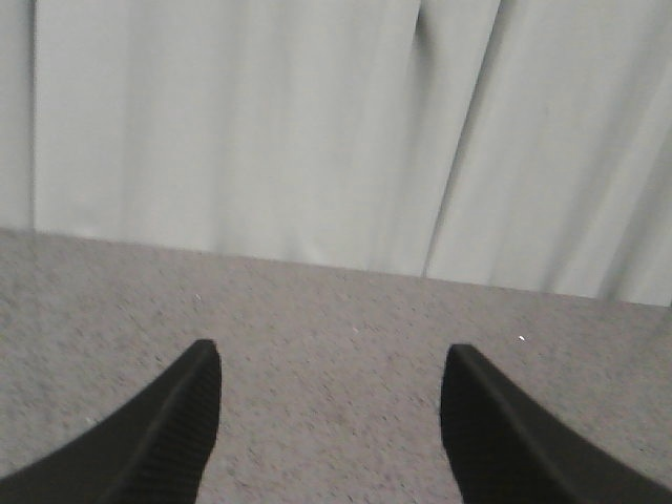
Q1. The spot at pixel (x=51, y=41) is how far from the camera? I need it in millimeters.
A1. Approximately 442 mm.

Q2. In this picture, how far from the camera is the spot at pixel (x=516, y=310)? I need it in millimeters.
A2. Depth: 623 mm.

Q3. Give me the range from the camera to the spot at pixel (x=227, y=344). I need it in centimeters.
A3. It's roughly 44.3 cm from the lens.

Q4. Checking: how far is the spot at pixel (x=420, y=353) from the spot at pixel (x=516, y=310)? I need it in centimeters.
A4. About 18.4 cm, straight-line.

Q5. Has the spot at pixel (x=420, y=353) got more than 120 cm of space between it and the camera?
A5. No.

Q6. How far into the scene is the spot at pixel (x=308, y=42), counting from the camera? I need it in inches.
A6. Depth: 19.8 in.

